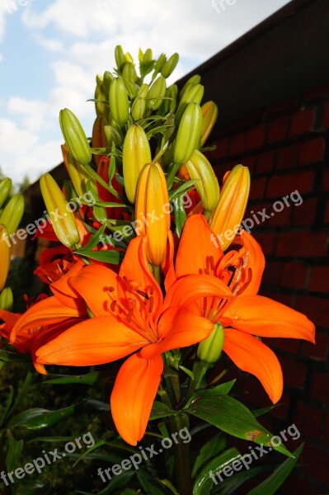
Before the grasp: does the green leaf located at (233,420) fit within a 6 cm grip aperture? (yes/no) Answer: Yes.
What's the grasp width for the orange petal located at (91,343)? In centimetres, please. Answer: 3.0 cm.
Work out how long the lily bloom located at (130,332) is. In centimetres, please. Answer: 13.5 cm.
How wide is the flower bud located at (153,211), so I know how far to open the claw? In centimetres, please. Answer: 2.3 cm.
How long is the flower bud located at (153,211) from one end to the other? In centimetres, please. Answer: 7.1 cm.
